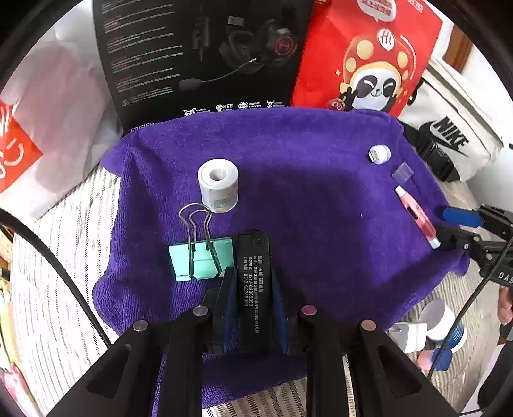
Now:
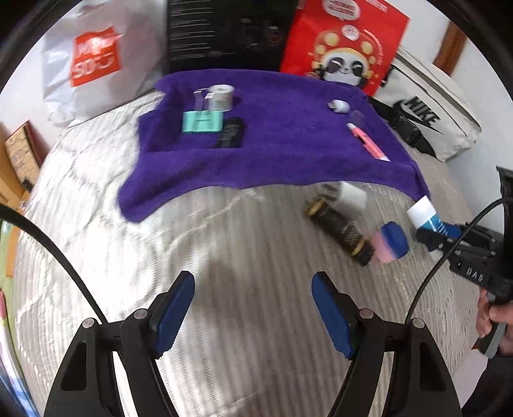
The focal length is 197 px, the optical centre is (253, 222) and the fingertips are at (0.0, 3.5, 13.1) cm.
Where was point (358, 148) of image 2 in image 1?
[410, 229]
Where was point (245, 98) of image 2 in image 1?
[254, 167]
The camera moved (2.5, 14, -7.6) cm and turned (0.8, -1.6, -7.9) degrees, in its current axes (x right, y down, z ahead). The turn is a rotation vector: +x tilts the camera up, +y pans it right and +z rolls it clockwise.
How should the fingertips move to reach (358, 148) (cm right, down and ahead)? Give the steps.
In image 1: (410, 229)
Lens distortion: too large to triangulate
Depth by eye ≈ 23.8 cm
Right of the camera ≈ 15.1 cm
Down from the camera ≈ -10.6 cm
Offset = (right, down, depth) - fingertips = (15.1, -10.6, 23.8) - (0.0, 3.5, 13.1) = (15.1, -14.1, 10.7) cm
Between the fingers? no
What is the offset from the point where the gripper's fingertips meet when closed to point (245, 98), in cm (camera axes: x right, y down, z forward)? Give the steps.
In image 1: (254, 167)
Lens distortion: too large to triangulate
Depth by eye ≈ 25.5 cm
Right of the camera ≈ -1.2 cm
Down from the camera ≈ -18.7 cm
Offset = (right, down, depth) - fingertips = (-1.2, -18.7, 25.5) - (0.0, 3.5, 13.1) = (-1.2, -22.2, 12.4) cm
Between the fingers? no
